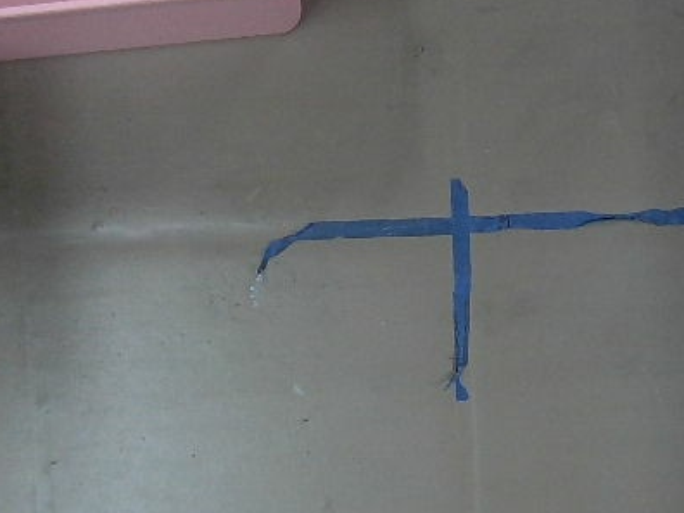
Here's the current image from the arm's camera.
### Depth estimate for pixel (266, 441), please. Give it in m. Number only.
0.468

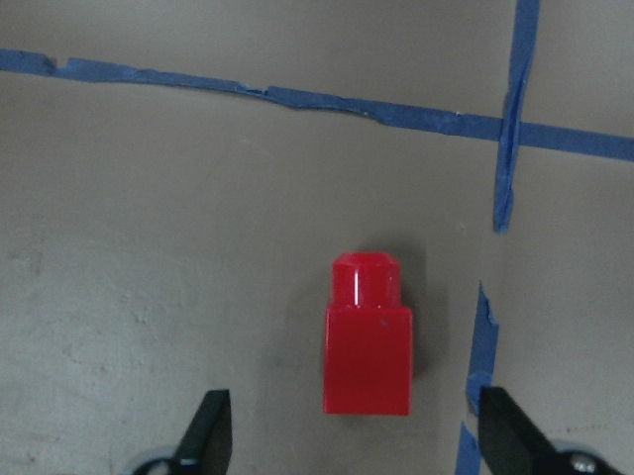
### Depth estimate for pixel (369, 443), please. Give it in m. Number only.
0.193

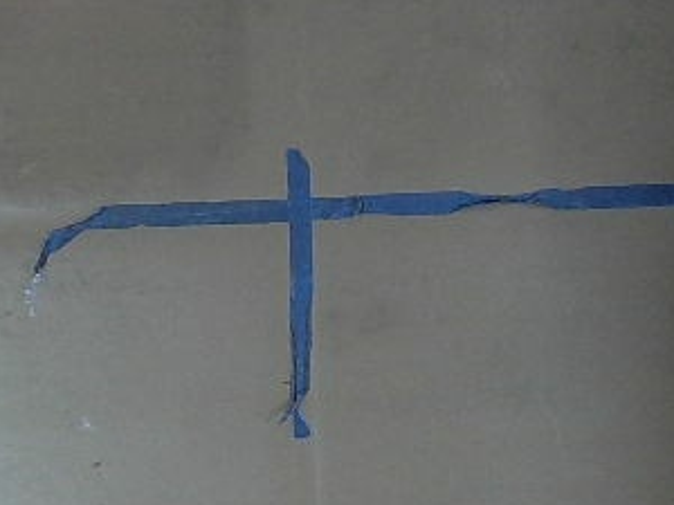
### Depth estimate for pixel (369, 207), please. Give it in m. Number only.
0.468

